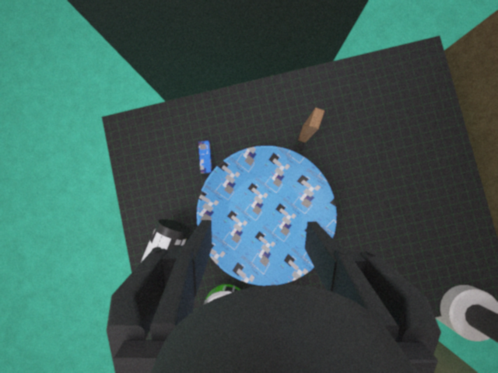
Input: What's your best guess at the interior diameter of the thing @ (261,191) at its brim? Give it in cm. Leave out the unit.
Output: 24.5
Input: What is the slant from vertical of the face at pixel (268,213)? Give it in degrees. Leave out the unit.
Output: 90
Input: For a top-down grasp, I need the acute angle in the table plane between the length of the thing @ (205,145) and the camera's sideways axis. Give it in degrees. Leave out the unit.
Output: 85
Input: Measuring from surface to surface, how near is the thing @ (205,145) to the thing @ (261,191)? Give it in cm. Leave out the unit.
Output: 2.4
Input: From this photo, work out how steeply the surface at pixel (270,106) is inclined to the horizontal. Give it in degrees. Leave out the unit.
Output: 0
